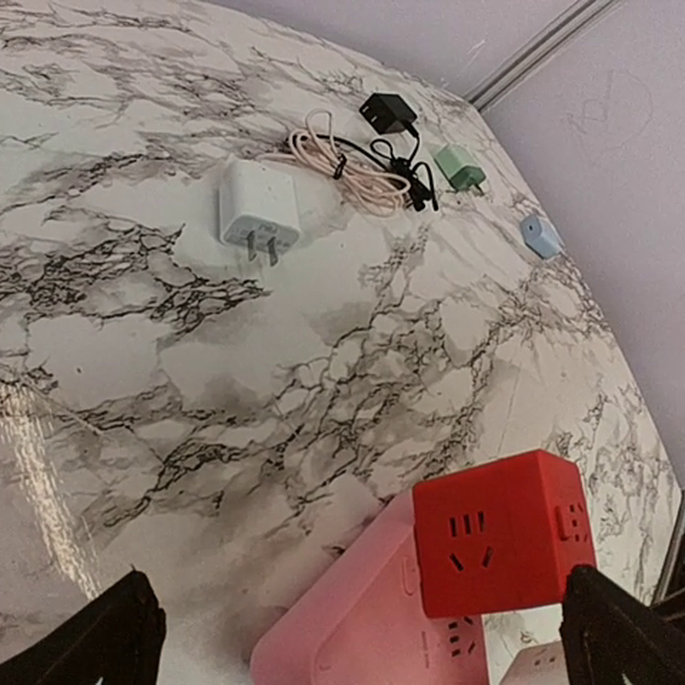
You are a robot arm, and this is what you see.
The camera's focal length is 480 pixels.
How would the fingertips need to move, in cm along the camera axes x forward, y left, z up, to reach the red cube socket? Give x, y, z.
7.1, -5.4, -1.2
